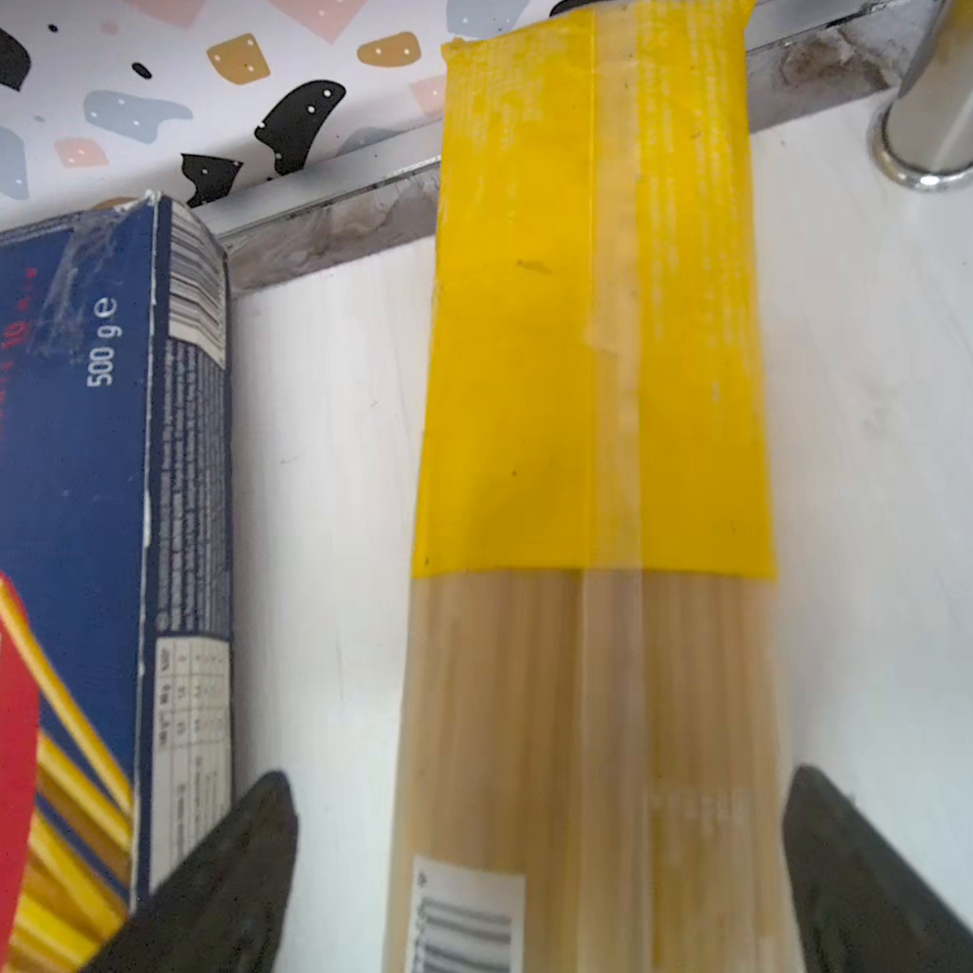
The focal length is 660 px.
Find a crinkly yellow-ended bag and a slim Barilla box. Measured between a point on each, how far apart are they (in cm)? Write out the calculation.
Crinkly yellow-ended bag: pixel (591, 893), depth ≈ 11.1 cm
Slim Barilla box: pixel (42, 754), depth ≈ 12.4 cm
Difference in the image plane ≈ 10.4 cm
Depth difference = 12.4 − 11.1 = 1.3 cm
Distance = √(difference in the image plane² + depth difference²) = √(10.4² + 1.3²) = 10.5 cm
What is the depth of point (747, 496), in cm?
13.1
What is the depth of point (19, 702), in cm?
12.7
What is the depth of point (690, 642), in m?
0.122
